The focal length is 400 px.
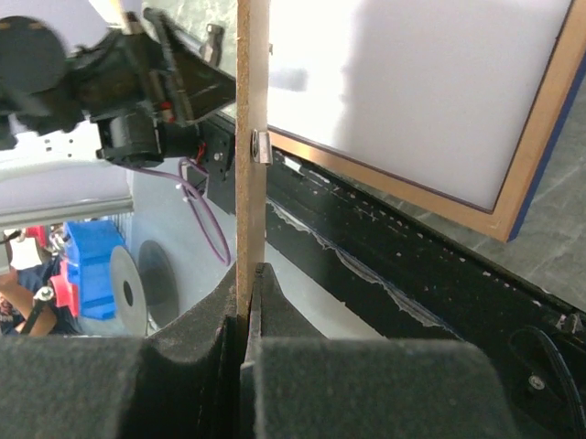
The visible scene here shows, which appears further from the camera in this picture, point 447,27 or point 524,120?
point 447,27

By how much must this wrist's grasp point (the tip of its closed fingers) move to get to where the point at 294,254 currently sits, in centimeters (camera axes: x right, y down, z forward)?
(1.6, 2.5, 33.5)

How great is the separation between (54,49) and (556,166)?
1.186 ft

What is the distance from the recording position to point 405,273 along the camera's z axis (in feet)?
1.229

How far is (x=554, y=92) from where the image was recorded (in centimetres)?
25.6

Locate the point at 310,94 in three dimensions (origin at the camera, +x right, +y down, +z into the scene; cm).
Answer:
(1.8, -13.5, 42.9)

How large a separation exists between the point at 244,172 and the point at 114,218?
1.016 m

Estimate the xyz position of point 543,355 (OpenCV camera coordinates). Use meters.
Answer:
(0.176, 0.096, 0.290)

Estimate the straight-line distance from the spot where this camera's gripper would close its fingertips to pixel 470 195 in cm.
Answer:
23.3

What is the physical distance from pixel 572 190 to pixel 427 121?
0.116 metres

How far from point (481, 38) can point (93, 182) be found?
0.784 meters

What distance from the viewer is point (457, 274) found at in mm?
337

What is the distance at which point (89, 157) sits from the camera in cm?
49.7

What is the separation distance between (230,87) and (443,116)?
20.3 centimetres

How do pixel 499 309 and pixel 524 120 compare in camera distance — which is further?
pixel 499 309

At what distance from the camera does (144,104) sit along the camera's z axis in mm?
380

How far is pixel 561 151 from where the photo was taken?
0.271 meters

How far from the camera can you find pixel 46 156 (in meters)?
0.481

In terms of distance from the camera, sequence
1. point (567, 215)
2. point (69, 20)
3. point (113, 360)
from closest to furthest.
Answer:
point (113, 360) → point (567, 215) → point (69, 20)

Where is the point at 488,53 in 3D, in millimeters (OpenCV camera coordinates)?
(140, -120, 293)

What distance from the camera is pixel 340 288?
43.5 centimetres

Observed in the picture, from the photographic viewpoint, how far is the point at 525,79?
27.9cm

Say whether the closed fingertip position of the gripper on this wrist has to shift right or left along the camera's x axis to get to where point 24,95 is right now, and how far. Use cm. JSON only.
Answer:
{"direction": "left", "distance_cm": 18.1}

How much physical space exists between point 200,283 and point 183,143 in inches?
9.97

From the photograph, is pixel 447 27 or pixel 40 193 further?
pixel 40 193

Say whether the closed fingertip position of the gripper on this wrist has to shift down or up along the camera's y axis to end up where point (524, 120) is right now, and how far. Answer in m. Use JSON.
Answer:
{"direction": "up", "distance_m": 0.087}

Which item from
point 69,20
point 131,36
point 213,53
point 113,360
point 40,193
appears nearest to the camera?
point 113,360
